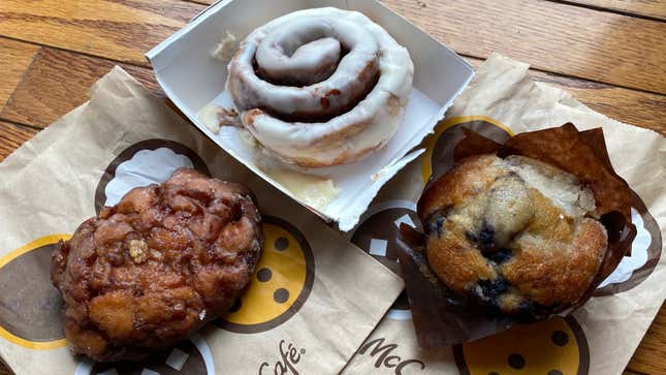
Question: Q: distance between the cinnamon roll near (321,87) and the brown paper muffin wrapper near (544,148) in centimeters?
Answer: 11.6 cm

Question: Not the length, the width: how wide is the cinnamon roll in centimeters?
Answer: 9.5 cm

Question: Quick one: is the brown paper muffin wrapper near (544,148) under 20 cm wide? (yes/no)
Answer: yes

Question: Guess how far the cinnamon roll is from the lens. (Unit: centimeters)
Answer: 49.4 cm

